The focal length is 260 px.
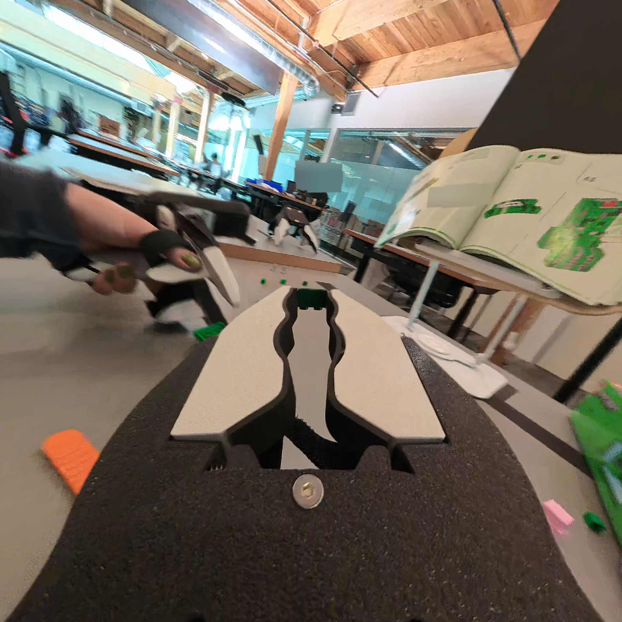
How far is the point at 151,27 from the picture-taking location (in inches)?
185.45

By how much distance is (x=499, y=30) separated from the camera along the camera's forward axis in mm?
3215

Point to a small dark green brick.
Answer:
[311,299]

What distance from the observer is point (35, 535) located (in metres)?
0.113

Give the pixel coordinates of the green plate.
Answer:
(208, 331)

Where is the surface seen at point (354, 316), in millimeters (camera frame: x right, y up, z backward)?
(17, -2, -104)

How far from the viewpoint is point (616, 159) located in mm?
326

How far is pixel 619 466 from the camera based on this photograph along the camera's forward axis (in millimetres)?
253

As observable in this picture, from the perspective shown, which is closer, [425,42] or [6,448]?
[6,448]

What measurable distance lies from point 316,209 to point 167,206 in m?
3.311

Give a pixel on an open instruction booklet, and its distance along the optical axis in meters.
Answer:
(504, 218), 0.365 meters

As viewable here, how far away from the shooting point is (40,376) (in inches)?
7.08

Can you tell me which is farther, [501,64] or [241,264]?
[501,64]

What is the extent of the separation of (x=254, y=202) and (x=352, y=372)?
4.351m

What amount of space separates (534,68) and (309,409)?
2.051ft

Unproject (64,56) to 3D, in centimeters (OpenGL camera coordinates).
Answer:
(-421.6, 434.9, -446.0)

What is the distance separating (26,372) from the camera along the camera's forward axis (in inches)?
7.06

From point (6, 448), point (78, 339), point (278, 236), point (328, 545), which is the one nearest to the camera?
point (328, 545)

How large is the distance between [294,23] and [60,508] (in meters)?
5.177

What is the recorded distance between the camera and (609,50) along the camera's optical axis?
0.360 m
